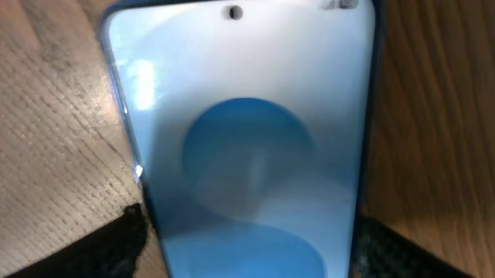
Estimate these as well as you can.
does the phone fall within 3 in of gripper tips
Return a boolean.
true
